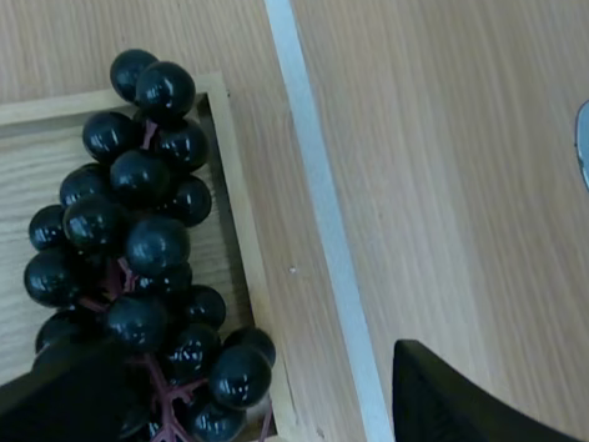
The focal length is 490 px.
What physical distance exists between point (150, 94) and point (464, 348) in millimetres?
180

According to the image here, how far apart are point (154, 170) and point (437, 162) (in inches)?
5.40

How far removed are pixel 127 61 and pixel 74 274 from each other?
3.17 inches

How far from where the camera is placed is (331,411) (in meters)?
0.221

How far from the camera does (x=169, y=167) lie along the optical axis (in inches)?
7.03

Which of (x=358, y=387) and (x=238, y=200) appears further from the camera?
(x=358, y=387)

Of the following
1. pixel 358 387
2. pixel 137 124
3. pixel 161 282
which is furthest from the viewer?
pixel 358 387

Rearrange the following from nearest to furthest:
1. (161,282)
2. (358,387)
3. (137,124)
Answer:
(161,282)
(137,124)
(358,387)

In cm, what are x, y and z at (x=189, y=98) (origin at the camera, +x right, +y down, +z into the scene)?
(-3.8, -4.5, 17.8)

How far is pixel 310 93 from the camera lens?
0.235 meters

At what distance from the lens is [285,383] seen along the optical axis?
19.7 cm

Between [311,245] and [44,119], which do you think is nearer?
[44,119]

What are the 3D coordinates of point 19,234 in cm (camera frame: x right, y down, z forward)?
(-11.5, 0.6, 20.7)

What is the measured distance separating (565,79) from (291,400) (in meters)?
0.214

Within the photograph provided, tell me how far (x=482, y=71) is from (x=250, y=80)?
118 mm

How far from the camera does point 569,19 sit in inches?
9.99

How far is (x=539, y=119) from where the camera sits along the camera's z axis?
9.69 inches

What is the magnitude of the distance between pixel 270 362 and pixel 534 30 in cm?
21.7

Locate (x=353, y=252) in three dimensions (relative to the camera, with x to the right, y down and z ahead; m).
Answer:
(0.028, 0.015, 0.229)

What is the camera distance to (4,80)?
22.1 cm

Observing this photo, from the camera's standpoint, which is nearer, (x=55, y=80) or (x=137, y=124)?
(x=137, y=124)

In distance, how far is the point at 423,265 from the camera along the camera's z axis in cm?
23.2

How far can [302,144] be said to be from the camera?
23.2 centimetres
